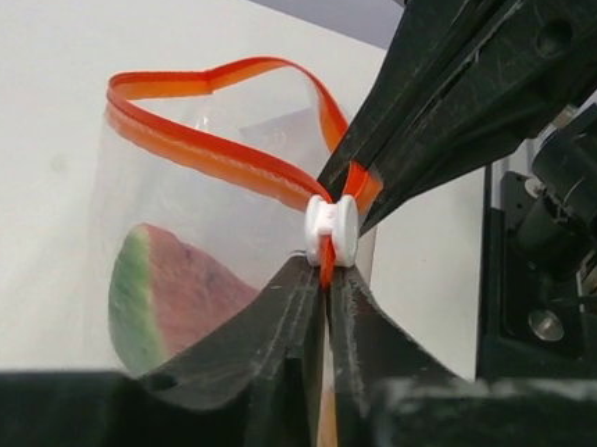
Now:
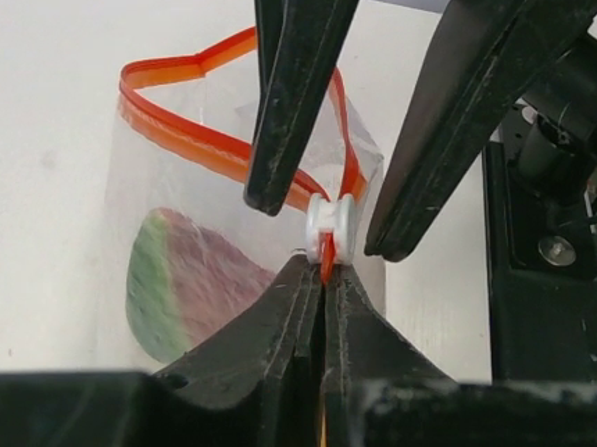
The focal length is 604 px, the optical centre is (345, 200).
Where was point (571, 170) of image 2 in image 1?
[568, 248]
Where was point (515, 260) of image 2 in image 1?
[505, 328]
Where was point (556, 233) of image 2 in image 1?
[546, 308]
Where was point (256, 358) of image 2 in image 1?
on the gripper
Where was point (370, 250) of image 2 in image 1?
moved
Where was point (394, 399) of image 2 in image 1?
on the gripper
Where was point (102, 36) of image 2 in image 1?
[127, 48]
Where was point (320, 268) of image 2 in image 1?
on the gripper
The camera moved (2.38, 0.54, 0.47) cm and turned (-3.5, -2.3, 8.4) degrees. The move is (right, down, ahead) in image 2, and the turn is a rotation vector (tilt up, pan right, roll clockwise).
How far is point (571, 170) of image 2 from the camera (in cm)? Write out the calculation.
Same point in image 1: (568, 248)
Lens distortion: small
Corrected for the turn = (568, 248) rotated by (3.5, 2.3, -8.4) degrees = (598, 176)
Disparity in x = 598 - 571 = 27 px
Pixels from centre = 598 - 345 = 253 px
Depth = (focal length * move right - pixels from centre * move ahead) / disparity = (604 * 2.38 - 253 * 0.47) / 27 = (1437.52 - 118.91) / 27 = 1318.61 / 27 = 48.8 cm
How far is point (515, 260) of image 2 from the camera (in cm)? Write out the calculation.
Same point in image 1: (505, 328)
Lens distortion: small
Corrected for the turn = (505, 328) rotated by (3.5, 2.3, -8.4) degrees = (544, 265)
Disparity in x = 544 - 515 = 29 px
Pixels from centre = 544 - 345 = 199 px
Depth = (focal length * move right - pixels from centre * move ahead) / disparity = (604 * 2.38 - 199 * 0.47) / 29 = (1437.52 - 93.53) / 29 = 1343.99 / 29 = 46.3 cm
